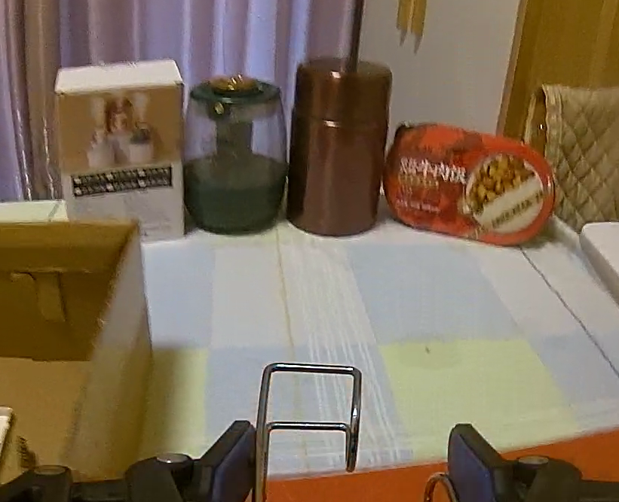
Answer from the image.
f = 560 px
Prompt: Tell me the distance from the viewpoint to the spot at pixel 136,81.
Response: Somewhere near 53.9cm.

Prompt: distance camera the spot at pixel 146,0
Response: 134.1cm or so.

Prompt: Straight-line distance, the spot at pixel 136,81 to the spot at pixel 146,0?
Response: Around 97.4cm, point to point.

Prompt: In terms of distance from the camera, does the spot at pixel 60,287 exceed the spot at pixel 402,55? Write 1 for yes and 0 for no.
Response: 0

